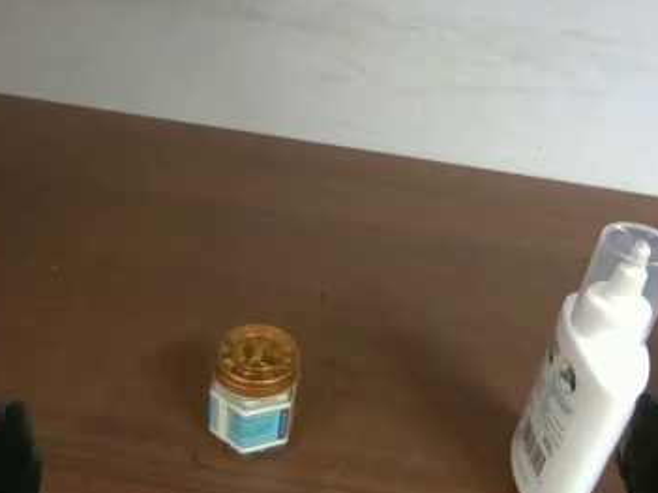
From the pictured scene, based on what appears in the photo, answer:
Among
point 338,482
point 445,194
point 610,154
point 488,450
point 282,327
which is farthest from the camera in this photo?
point 610,154

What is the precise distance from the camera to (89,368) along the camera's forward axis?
1.099 ft

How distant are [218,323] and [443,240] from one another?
0.672 feet

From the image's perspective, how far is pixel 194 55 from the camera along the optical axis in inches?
24.13

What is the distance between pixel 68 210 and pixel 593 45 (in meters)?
0.481

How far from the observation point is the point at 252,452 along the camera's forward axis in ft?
0.970

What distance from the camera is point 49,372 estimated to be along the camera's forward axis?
329 mm

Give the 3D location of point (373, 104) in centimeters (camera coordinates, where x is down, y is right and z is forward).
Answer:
(-14.5, 4.5, 61.2)

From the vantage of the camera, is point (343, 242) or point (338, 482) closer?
point (338, 482)

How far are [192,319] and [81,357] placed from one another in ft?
0.218

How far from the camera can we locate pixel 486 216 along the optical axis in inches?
21.19

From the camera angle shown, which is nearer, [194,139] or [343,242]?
[343,242]

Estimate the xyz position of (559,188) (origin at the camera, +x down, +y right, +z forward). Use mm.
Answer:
(-59, 232, 608)

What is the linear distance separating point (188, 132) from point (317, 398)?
1.252ft

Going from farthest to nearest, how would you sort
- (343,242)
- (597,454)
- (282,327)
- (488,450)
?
(343,242) > (282,327) > (488,450) > (597,454)

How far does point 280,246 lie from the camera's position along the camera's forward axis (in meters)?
0.460

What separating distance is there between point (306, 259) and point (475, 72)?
273mm

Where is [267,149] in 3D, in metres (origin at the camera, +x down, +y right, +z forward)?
(-0.099, -0.063, 0.611)

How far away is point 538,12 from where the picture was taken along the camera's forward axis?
0.544m

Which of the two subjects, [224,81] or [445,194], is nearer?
[445,194]

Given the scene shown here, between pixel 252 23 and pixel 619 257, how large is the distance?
1.498ft

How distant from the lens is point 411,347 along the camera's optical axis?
14.94 inches

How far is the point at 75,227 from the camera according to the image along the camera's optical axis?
1.483ft
